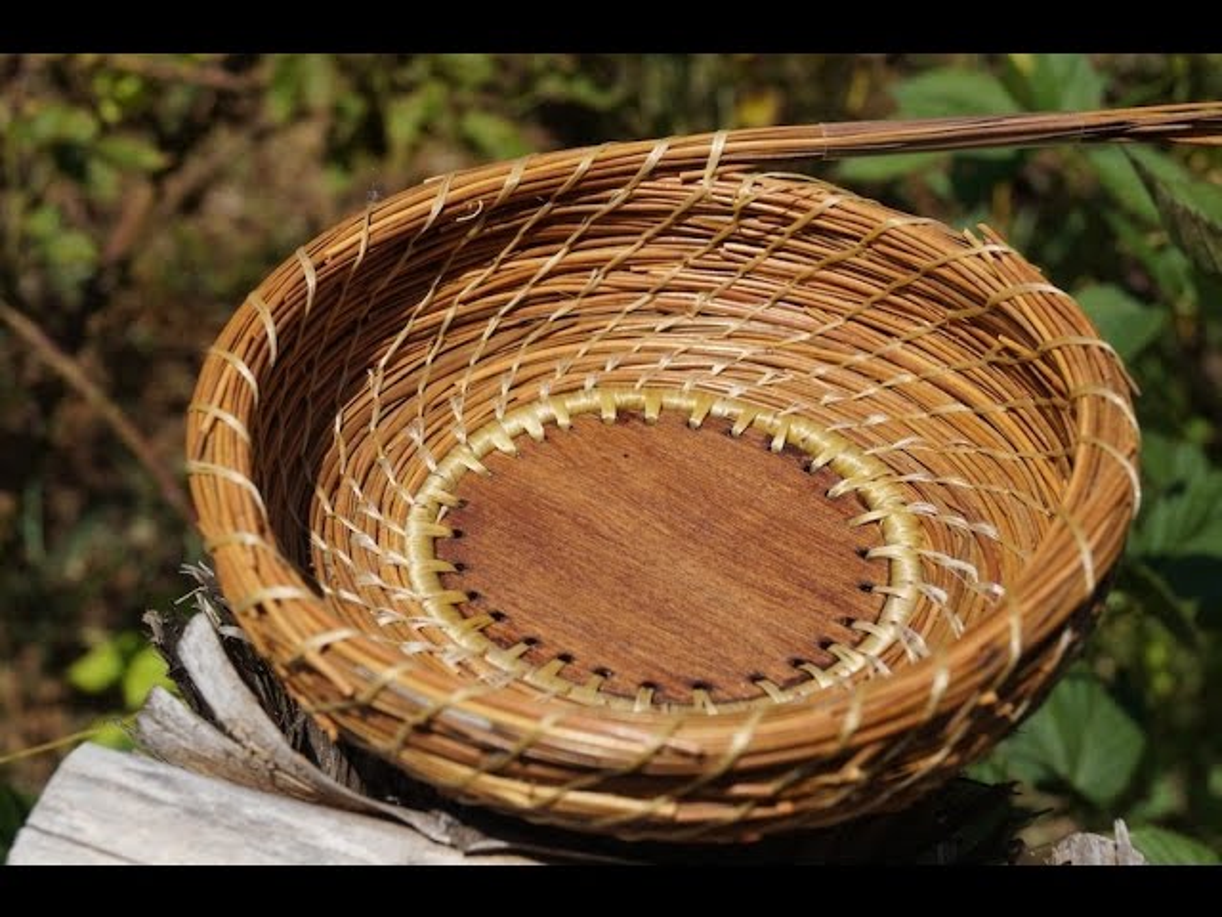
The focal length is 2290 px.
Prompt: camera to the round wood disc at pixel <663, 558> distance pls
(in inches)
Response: 17 inches

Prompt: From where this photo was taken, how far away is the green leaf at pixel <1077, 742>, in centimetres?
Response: 56 centimetres

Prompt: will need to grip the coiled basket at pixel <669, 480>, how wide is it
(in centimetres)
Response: 18 centimetres

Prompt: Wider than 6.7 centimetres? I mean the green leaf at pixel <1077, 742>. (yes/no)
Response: No

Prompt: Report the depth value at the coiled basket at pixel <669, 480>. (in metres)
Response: 0.46 metres

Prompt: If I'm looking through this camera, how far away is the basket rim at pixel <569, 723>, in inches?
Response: 14 inches

